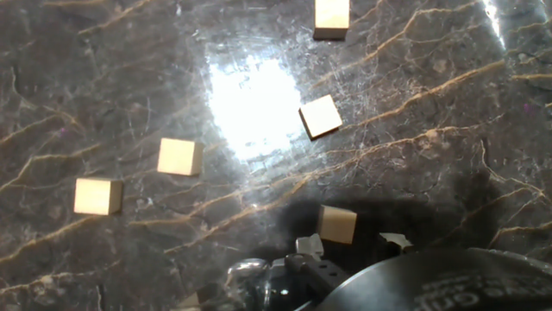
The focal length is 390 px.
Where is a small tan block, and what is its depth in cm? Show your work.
Position in the image: (319, 112)
Edges: (305, 123), (336, 109)
Size in the image = sqrt((336 - 305)^2 + (123 - 109)^2) = 34 px
True size ≈ 2.0 cm
Distance = focal length * true size / size in the image = 390 * 2.0 / 34 = 22.9 cm
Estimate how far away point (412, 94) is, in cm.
24.7
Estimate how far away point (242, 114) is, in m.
0.246
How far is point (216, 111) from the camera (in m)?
0.245
